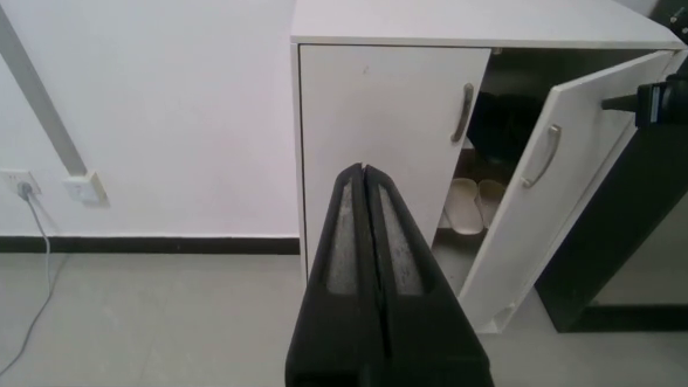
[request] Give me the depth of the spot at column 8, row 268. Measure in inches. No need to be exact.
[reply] Looks like 41 in.
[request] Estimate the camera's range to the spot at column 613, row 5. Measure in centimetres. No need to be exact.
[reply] 59 cm from the camera.
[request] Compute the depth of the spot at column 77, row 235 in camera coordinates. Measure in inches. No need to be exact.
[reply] Looks like 41 in.
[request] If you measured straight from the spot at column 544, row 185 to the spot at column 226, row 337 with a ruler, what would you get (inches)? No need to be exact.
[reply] It's about 31 in.
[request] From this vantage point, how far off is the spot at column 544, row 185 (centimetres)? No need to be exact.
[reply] Depth: 55 cm.
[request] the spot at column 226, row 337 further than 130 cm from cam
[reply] no
